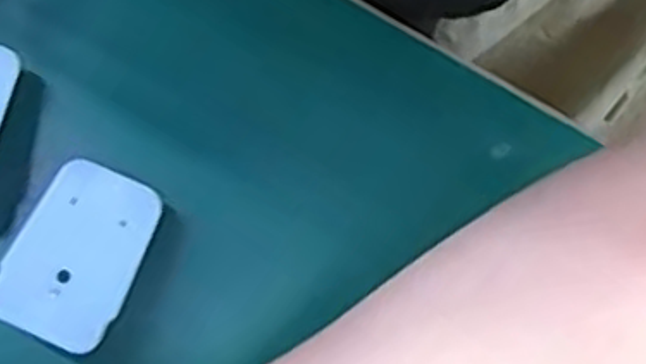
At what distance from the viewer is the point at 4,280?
0.377 meters

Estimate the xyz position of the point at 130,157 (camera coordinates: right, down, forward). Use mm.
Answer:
(-85, -10, 462)

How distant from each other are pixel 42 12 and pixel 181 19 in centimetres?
6.2

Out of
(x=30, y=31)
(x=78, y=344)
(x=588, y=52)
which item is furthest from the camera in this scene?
(x=588, y=52)

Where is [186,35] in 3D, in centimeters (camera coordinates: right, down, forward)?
(-6.1, -6.6, 47.1)

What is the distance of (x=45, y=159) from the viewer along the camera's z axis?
1.469 ft

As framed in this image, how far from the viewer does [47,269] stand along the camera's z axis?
38.1 cm

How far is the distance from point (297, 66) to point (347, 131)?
0.037 metres

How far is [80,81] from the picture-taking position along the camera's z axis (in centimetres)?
45.6

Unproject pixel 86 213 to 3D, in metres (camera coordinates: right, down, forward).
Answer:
(-0.089, 0.012, 0.394)

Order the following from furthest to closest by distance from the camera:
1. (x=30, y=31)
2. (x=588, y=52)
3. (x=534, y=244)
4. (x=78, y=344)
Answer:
(x=588, y=52), (x=30, y=31), (x=78, y=344), (x=534, y=244)

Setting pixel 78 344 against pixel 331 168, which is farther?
pixel 331 168

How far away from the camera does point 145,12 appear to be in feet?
1.523

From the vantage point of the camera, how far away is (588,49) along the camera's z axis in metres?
0.498

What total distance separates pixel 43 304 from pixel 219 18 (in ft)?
0.533

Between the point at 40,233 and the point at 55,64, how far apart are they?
9.6cm

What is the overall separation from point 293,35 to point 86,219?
141 millimetres

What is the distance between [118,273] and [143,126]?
0.319 ft

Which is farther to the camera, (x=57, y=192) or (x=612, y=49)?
(x=612, y=49)

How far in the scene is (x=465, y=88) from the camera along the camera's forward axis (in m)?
0.472

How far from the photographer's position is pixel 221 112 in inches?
18.65

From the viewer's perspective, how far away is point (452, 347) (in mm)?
226

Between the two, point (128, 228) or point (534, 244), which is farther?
point (128, 228)
